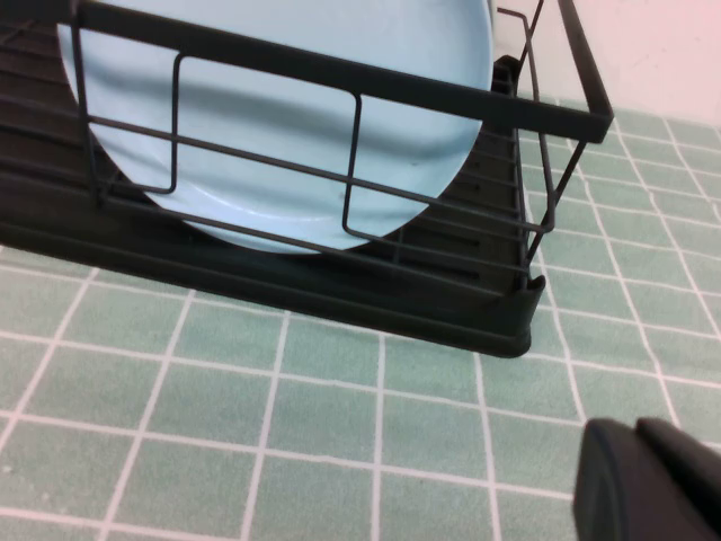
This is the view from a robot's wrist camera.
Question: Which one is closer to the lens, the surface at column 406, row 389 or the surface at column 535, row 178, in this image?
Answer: surface at column 406, row 389

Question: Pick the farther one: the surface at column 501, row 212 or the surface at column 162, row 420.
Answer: surface at column 501, row 212

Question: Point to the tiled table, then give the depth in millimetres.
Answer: column 225, row 417, 302 mm

